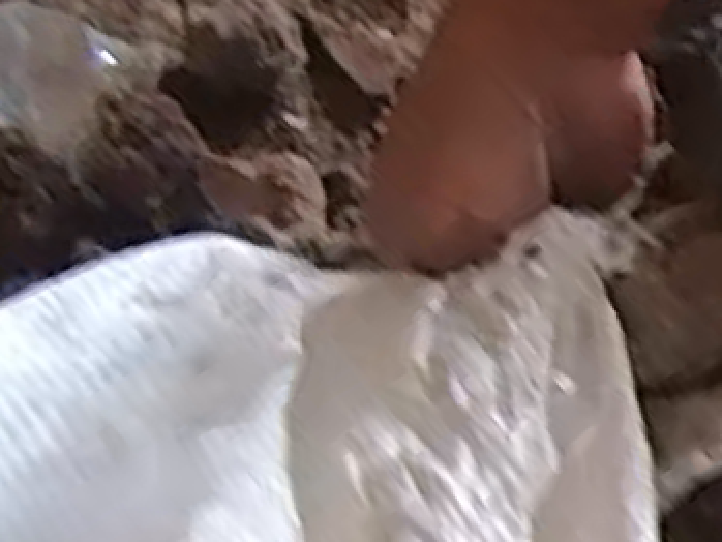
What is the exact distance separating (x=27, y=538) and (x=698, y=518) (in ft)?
0.51

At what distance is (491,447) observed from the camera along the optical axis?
1.144 feet

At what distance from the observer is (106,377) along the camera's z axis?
0.35 m

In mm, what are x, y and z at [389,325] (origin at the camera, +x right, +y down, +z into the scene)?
(8, 15, 396)

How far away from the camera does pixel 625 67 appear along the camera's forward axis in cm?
41.5

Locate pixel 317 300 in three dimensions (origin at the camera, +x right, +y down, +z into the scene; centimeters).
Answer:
(-1.2, 0.8, 40.4)

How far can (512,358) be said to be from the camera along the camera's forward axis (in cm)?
36.0

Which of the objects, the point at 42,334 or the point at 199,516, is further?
the point at 42,334

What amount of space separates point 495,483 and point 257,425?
5.9 centimetres

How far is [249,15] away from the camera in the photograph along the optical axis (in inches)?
24.42

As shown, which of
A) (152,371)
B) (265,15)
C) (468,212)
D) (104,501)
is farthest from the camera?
(265,15)

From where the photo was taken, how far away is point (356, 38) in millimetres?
656

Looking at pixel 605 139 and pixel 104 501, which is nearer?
pixel 104 501

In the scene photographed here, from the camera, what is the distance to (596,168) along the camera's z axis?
0.42 metres

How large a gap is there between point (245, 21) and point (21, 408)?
31.8 centimetres

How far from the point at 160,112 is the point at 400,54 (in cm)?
13.3

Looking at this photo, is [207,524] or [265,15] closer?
[207,524]

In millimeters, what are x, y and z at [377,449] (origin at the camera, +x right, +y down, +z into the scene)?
(4, 44, 355)

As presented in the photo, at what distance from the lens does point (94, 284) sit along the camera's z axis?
40.3cm

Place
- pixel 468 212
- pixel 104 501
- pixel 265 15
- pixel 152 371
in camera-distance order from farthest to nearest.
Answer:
pixel 265 15 → pixel 468 212 → pixel 152 371 → pixel 104 501

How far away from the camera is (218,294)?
0.39m

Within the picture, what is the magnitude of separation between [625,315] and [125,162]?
0.819ft

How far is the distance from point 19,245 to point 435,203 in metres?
0.21
